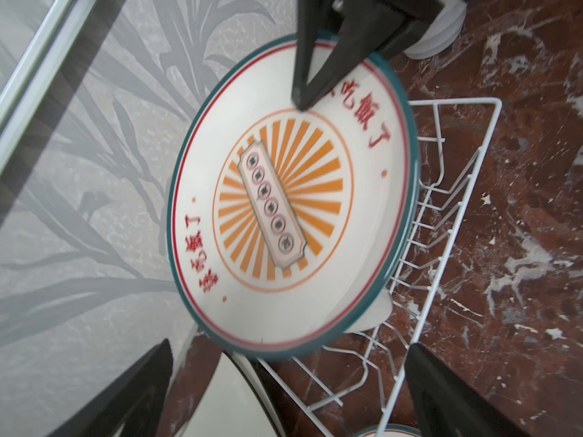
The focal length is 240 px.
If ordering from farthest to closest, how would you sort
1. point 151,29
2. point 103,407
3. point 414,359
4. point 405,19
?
point 151,29
point 405,19
point 414,359
point 103,407

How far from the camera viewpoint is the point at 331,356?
1.167 feet

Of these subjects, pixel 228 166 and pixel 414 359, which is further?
pixel 228 166

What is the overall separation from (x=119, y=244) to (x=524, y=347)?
0.582 metres

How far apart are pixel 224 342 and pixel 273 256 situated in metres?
0.061

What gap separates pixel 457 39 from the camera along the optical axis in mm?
403

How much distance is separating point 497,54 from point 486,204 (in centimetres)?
22.0

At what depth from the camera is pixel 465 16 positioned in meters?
0.383

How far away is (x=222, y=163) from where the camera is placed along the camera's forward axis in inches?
8.45

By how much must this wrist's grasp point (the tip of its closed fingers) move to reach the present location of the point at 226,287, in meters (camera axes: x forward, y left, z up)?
(0.088, 0.047, 0.002)

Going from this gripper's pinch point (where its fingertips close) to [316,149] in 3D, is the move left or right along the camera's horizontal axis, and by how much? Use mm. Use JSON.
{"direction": "right", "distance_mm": 19}

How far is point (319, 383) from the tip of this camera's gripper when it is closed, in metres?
0.310

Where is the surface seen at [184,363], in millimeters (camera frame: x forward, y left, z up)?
(536, 235, -299)

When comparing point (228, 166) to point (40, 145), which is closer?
point (228, 166)

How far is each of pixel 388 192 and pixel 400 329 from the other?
25.7 centimetres

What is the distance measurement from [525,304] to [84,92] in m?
0.614

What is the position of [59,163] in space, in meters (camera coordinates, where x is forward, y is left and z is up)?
(0.357, 0.343, 0.076)

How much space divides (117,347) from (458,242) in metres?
0.619

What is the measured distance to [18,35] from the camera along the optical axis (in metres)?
0.300

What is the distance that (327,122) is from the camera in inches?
6.35

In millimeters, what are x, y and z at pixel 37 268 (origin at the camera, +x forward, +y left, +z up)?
(371, 391, -73)

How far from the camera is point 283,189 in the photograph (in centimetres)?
17.9

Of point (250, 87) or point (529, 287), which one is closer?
point (250, 87)

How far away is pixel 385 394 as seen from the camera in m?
0.303

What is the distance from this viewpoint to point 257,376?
1.238ft

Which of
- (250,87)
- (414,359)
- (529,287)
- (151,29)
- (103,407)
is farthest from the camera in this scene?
(151,29)

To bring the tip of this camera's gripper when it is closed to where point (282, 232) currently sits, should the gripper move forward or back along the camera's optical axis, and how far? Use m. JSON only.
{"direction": "forward", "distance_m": 0.076}
